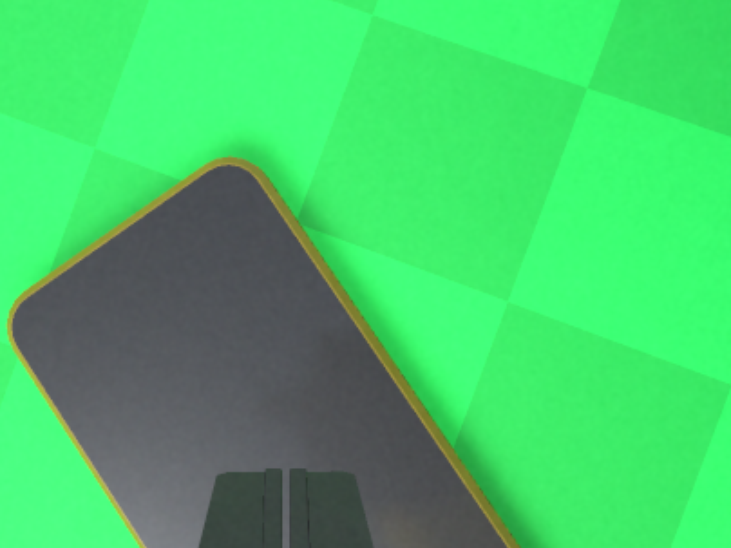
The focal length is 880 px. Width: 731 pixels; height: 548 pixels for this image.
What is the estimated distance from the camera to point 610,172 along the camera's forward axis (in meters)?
0.20

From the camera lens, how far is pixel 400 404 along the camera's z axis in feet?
0.65

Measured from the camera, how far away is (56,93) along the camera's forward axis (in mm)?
205

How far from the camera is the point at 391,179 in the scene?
0.20 m

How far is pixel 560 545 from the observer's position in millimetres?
208

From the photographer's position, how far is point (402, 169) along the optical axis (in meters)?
0.20

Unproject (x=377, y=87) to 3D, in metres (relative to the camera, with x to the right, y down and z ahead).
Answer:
(0.003, -0.044, 0.204)

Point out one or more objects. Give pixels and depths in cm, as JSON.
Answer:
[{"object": "phone", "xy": [283, 380], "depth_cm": 19.9}]

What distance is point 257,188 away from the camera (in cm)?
19.7

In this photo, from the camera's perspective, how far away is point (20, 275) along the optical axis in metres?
0.21

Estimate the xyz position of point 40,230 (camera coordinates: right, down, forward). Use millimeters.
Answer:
(-79, -10, 207)
